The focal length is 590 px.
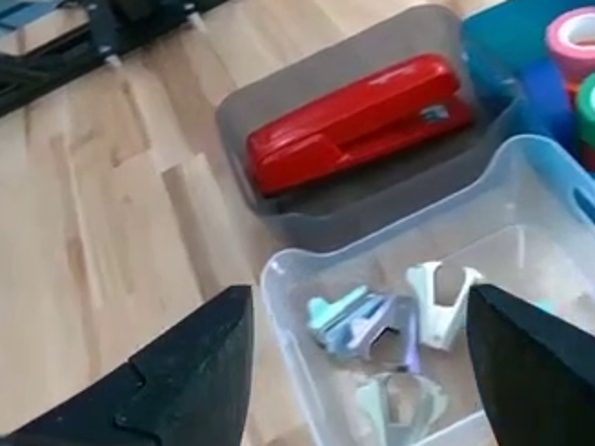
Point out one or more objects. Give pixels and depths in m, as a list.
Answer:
- stapler (357, 130): 0.439 m
- desk (86, 244): 0.532 m

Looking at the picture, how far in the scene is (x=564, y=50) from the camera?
42.1cm

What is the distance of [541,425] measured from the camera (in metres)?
0.079

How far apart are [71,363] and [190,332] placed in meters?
0.420

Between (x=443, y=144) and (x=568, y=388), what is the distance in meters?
0.417

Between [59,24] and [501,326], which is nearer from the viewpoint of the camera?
[501,326]

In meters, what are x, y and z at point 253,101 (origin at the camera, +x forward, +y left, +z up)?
(0.461, 0.034, 0.096)

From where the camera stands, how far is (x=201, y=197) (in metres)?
0.522

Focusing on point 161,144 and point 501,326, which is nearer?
point 501,326

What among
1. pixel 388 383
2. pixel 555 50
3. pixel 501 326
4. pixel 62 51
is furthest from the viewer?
pixel 62 51

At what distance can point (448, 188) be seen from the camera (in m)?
0.443

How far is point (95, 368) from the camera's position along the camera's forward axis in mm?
452

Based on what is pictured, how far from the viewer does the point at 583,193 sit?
35.3 cm

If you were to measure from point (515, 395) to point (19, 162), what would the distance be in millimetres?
645

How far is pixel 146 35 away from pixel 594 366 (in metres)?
0.691

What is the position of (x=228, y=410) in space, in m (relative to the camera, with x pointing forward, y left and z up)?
(0.086, 0.010, -0.027)

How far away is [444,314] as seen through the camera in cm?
36.9

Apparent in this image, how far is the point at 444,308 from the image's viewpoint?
1.217ft
